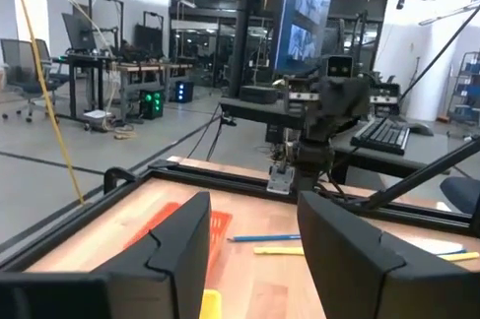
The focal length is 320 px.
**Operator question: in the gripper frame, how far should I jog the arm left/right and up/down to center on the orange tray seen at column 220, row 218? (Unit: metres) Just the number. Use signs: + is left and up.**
+0.024, -0.223

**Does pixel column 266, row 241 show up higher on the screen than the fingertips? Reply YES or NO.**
NO

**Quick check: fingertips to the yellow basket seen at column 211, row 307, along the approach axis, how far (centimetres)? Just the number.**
17.2

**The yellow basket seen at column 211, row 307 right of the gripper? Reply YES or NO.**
NO

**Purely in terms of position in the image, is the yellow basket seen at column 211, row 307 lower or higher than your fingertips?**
lower

